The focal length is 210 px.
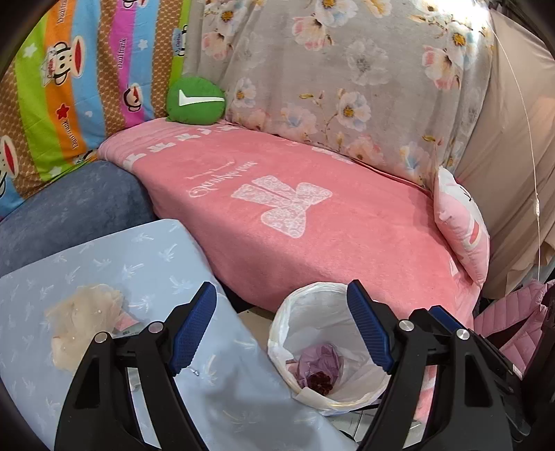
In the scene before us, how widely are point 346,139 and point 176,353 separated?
994mm

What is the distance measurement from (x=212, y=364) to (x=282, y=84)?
1.062 metres

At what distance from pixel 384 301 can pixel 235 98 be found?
1.140 meters

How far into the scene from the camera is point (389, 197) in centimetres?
71.1

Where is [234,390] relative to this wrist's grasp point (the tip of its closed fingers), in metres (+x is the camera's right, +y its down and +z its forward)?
(-0.070, 0.204, 0.108)

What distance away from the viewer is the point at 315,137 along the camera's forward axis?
0.959 m

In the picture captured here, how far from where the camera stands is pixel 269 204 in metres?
0.540

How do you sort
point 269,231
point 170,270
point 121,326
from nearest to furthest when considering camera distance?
point 121,326
point 170,270
point 269,231

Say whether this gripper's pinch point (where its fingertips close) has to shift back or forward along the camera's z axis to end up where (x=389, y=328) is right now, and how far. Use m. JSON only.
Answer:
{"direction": "back", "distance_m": 0.055}

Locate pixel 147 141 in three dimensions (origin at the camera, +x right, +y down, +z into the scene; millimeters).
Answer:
(-582, -367, 734)

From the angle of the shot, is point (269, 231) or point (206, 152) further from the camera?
point (206, 152)

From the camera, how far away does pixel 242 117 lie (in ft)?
3.474

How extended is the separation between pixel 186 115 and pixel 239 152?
516 millimetres

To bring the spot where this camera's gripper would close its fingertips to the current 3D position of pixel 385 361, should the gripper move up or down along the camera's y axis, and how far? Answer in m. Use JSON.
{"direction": "down", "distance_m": 0.018}

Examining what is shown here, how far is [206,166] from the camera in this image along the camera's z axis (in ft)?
2.145

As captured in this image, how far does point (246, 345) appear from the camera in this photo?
30.3 centimetres

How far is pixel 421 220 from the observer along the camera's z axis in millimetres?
634

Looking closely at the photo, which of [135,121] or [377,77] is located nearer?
[377,77]

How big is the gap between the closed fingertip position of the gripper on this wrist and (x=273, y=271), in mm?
348

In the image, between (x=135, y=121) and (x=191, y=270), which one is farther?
(x=135, y=121)

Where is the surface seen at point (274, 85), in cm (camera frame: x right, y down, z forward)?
(-3.8, -68.1, 86.4)

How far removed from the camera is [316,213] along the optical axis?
555 millimetres

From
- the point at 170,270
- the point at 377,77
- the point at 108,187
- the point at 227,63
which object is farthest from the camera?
the point at 227,63

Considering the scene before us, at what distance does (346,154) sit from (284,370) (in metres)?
0.925

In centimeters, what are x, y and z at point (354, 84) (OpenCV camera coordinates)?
(30.3, -59.6, 70.9)

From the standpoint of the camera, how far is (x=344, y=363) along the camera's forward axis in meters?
0.443

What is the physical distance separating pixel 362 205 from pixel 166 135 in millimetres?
876
